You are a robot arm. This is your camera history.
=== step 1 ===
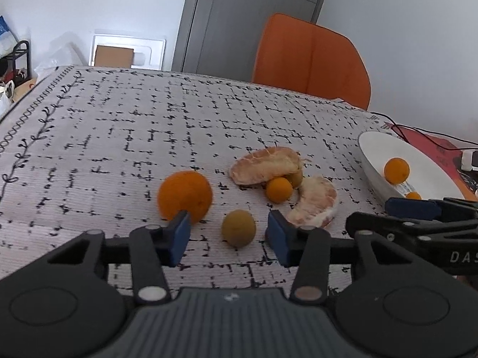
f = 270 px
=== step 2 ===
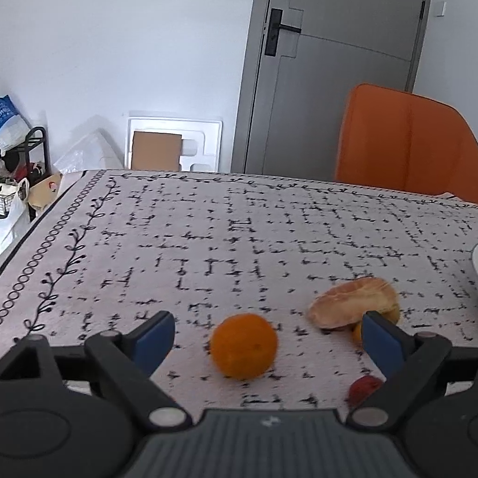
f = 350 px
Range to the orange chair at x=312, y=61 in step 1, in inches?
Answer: 32.0 inches.
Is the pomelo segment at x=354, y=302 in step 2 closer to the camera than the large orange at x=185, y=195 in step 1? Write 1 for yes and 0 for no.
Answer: 0
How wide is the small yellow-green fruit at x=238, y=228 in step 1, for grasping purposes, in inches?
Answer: 1.0 inches.
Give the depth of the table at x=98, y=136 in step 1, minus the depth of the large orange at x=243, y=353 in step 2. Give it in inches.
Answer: 2.5 inches.
